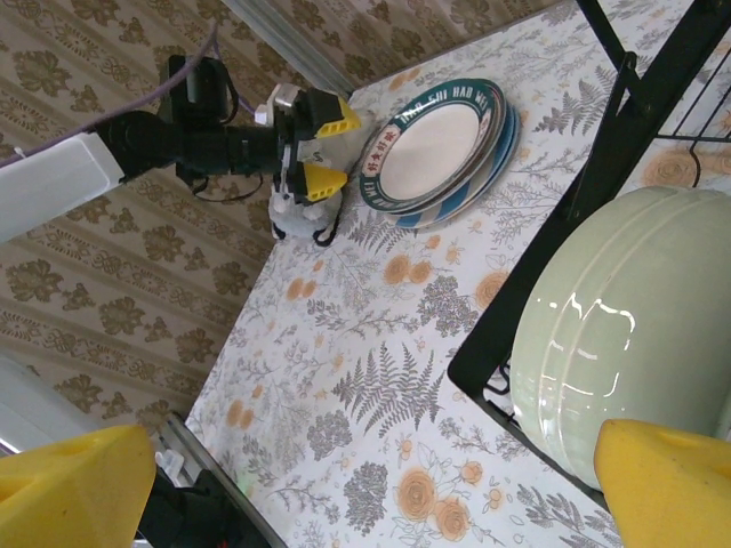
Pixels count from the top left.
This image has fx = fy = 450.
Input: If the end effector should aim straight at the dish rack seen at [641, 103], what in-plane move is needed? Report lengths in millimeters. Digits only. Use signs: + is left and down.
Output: -200, -48
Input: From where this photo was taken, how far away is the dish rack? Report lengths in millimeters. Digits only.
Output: 321
